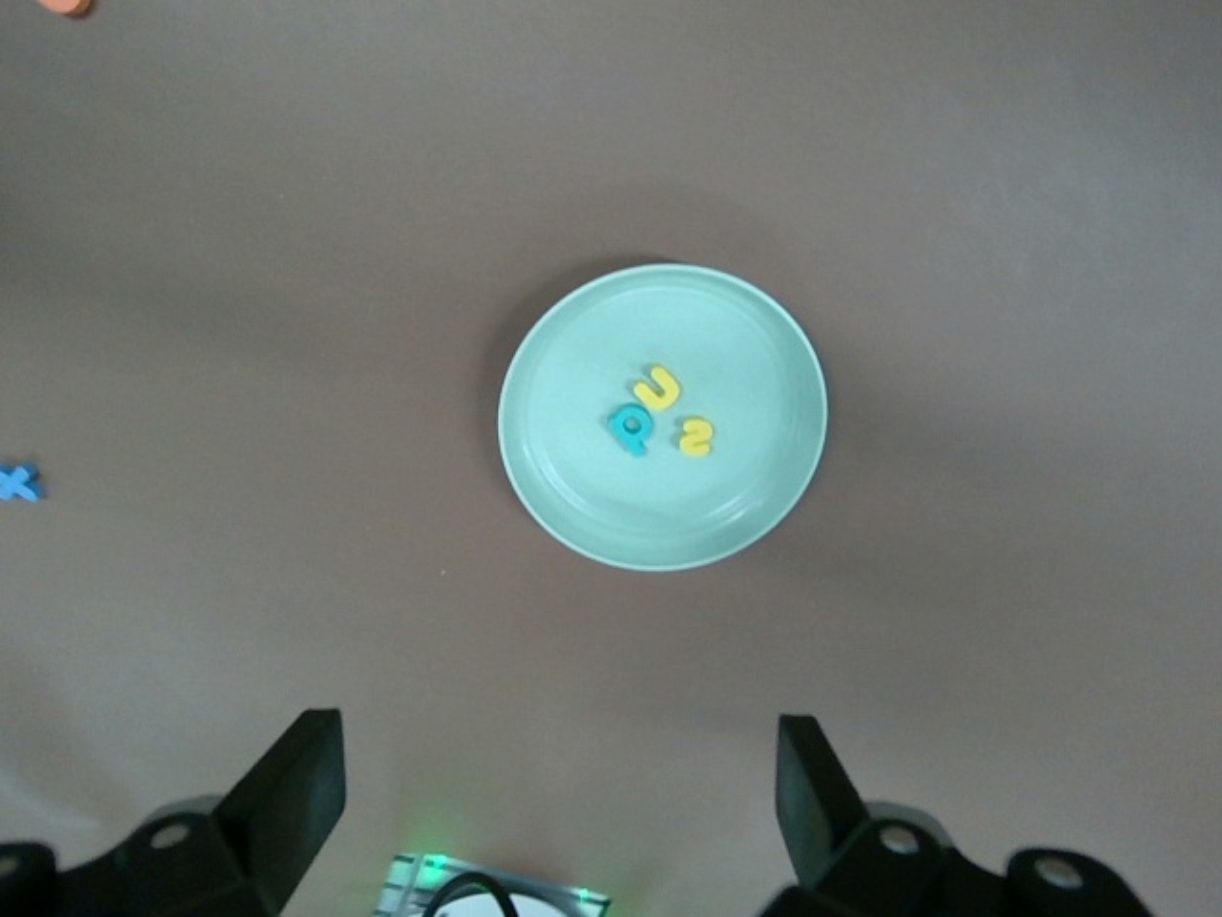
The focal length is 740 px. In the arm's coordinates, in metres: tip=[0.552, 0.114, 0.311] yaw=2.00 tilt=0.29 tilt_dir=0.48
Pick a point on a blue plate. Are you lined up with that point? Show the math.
Blue plate: at (646, 478)
Where the gripper would land: (583, 361)
Error right in the picture ≈ 0.039 m
Error up in the picture ≈ -0.079 m
Picture right, in the arm's axes = (cos(yaw), sin(yaw)) = (cos(2.00), sin(2.00)) = (-0.416, 0.909)
Picture up, in the arm's axes = (-sin(yaw), cos(yaw)) = (-0.909, -0.416)
Move = error right · picture right + error up · picture up = 0.039 · (-0.416, 0.909) + (-0.079) · (-0.909, -0.416) = (0.056, 0.068) m
Goal = tip + move = (0.552, 0.114) + (0.056, 0.068) = (0.608, 0.182) m
Length of the move = √(0.056² + 0.068²) = 0.088 m
Lined up (within 0.02 m)? 0.088 ≥ 0.02, so no
